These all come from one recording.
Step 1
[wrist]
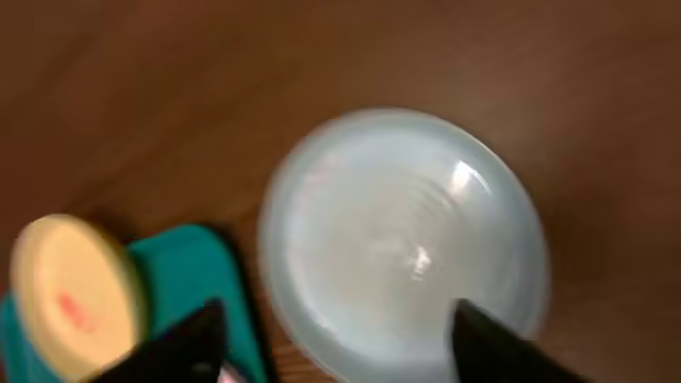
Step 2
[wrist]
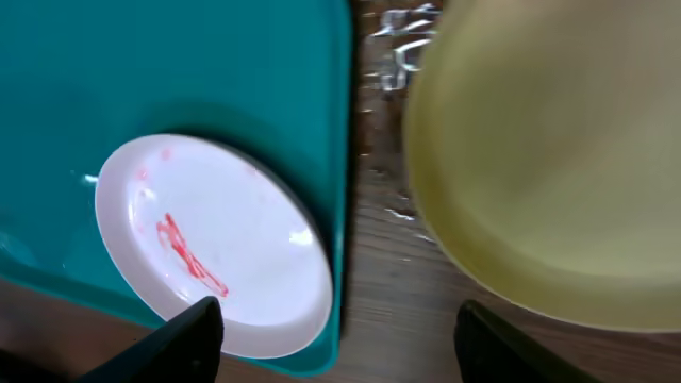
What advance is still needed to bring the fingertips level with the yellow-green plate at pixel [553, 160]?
Approx. 8.8 centimeters.
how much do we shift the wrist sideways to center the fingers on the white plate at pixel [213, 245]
For the white plate at pixel [213, 245]: 9.6 centimeters to the left.
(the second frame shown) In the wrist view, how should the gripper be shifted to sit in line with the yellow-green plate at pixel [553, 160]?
I'd say 10.6 centimeters to the right and 1.5 centimeters up.
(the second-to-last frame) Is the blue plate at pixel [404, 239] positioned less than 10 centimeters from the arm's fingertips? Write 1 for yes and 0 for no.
0
